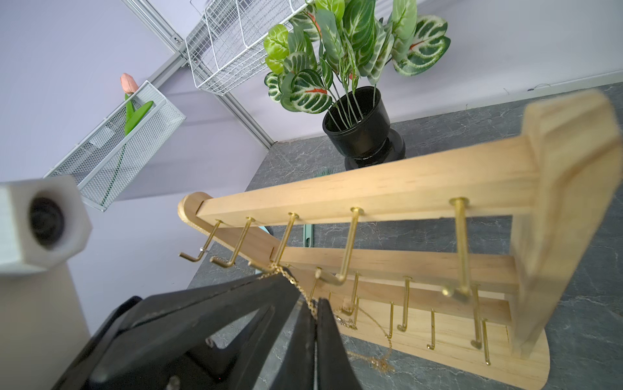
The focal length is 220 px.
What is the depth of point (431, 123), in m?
0.453
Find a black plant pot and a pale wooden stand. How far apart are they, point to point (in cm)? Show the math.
Black plant pot: pixel (368, 144), depth: about 29.9 cm
Pale wooden stand: pixel (546, 176), depth: about 5.8 cm
Offset in the image plane: about 5.7 cm
Depth offset = 29.9 - 5.8 = 24.1 cm
Distance = sqrt(offset in the image plane^2 + depth offset^2) = sqrt(5.7^2 + 24.1^2) = 24.8 cm
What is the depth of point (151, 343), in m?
0.079
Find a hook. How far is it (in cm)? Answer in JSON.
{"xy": [237, 249], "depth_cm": 13.8}
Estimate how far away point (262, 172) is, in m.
0.767
